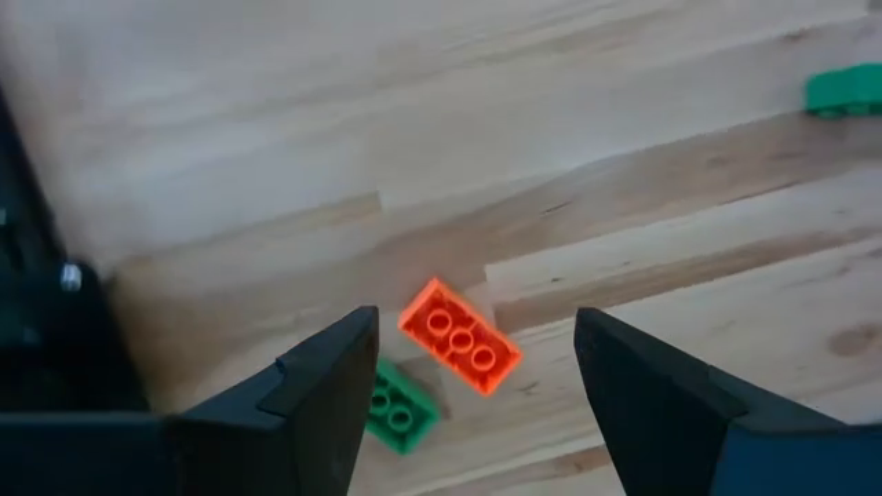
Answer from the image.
The vertical direction in the picture that takes the small green studded plastic brick at (403, 415) to the block at (443, 323) is up.
Increasing the gripper's distance from the block at (443, 323) requires a lateral move to the right.
From the camera's view, the small green studded plastic brick at (403, 415) is located, with respect to the hand, on the left.
